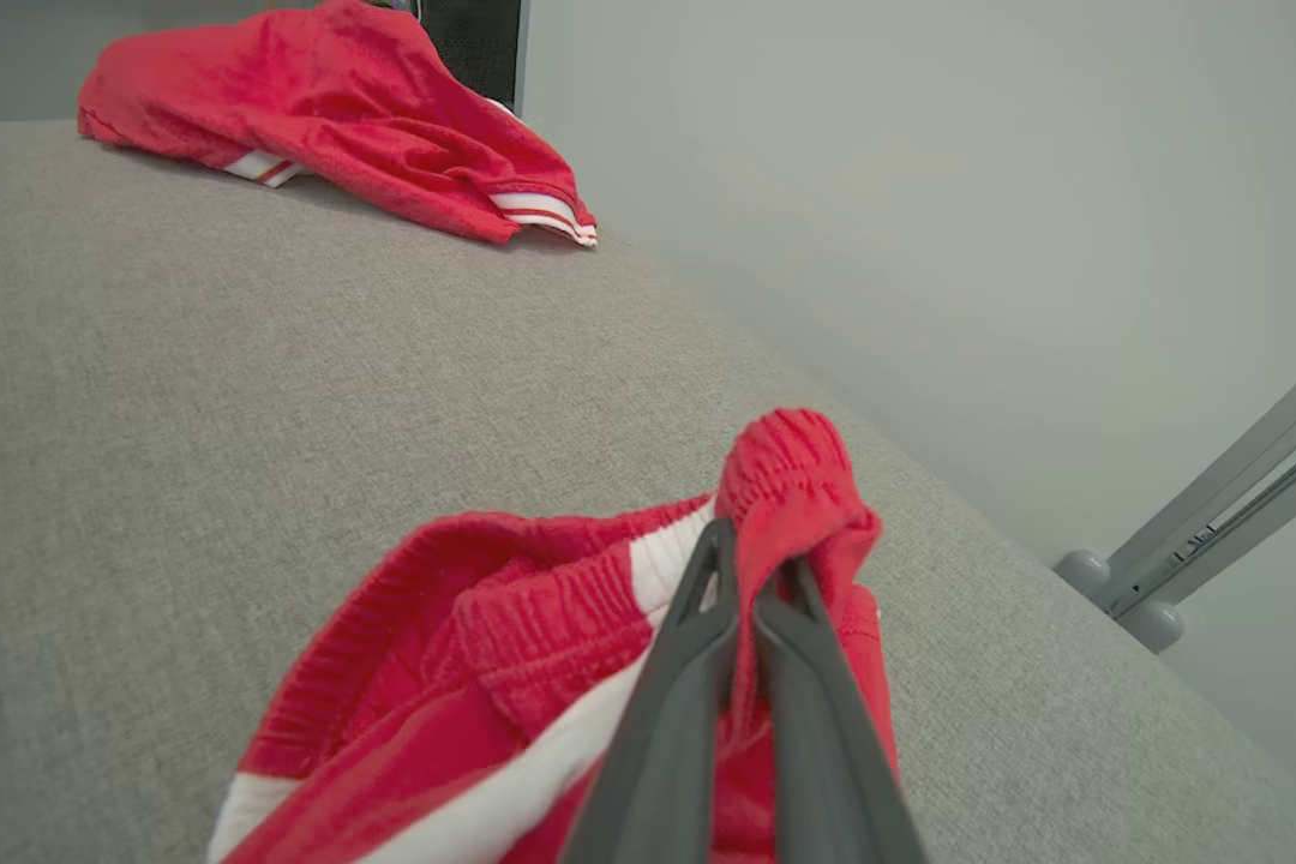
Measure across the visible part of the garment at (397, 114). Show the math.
Physical span ≈ 23.5 cm
Edge pixels: (116, 42), (561, 157)
Apparent span = sqrt((561 - 116)^2 + (157 - 42)^2) = 460 px
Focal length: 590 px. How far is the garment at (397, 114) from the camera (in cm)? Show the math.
Distance = focal length * physical span / apparent span = 590 * 23.5 / 460 = 30.1 cm
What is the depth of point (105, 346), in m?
0.197
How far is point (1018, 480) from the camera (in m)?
0.558
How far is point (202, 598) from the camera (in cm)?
14.8
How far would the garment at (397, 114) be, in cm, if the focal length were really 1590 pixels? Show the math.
Distance = focal length * physical span / apparent span = 1590 * 23.5 / 460 = 81.2 cm
